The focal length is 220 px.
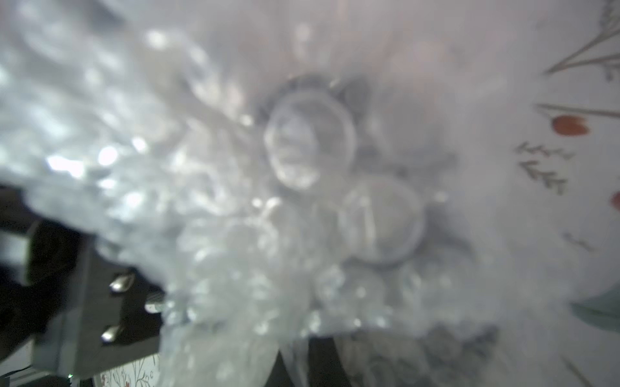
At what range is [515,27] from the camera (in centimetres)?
7.7

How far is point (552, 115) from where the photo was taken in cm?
6.9

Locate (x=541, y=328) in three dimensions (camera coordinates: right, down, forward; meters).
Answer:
(0.072, 0.040, 0.066)

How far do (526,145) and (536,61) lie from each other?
0.027 m

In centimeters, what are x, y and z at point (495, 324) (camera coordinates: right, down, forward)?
(6.3, 4.2, 7.3)

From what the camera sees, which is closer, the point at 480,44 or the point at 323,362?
the point at 323,362

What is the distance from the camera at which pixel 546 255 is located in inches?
2.65

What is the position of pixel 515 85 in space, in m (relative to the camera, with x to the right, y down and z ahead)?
(0.073, -0.034, 0.075)

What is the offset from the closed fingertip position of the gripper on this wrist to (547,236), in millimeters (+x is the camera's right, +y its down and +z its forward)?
(74, -37, -27)

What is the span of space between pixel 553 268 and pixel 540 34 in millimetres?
72

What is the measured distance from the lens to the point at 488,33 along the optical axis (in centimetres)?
8.1

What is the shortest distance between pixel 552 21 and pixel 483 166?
0.158ft

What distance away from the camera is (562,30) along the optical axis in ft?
0.230

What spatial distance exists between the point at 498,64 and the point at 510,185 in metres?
0.042

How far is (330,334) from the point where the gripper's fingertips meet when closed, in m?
0.017

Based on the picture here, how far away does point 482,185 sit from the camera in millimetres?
79

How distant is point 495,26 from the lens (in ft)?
0.264

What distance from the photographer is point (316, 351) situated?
0.217 ft

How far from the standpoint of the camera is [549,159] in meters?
0.069

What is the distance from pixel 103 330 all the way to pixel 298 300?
8.4 centimetres
